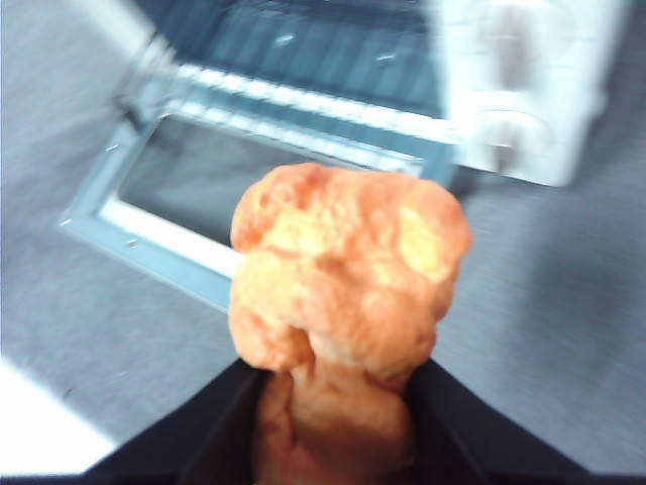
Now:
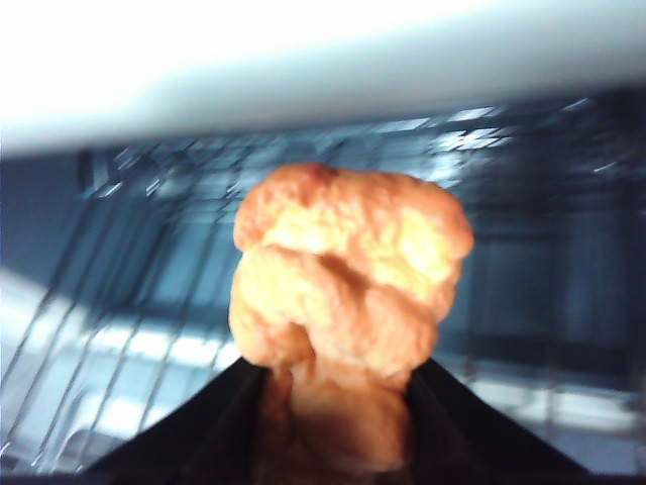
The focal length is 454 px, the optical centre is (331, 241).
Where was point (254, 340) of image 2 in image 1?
moved
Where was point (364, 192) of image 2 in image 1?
moved
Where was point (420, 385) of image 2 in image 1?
on the gripper
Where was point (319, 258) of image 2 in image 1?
moved
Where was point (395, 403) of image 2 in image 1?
moved
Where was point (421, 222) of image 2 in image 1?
moved
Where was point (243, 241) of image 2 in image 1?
moved
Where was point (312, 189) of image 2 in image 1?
moved
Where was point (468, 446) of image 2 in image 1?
on the gripper
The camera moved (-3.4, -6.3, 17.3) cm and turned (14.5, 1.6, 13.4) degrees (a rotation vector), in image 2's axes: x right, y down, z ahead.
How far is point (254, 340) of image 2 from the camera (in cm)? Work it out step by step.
Same point in image 1: it moved, so can't triangulate
Estimated depth ~ 9.0 cm
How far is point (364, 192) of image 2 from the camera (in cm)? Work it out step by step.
Same point in image 1: it moved, so can't triangulate
Estimated depth ~ 9.2 cm
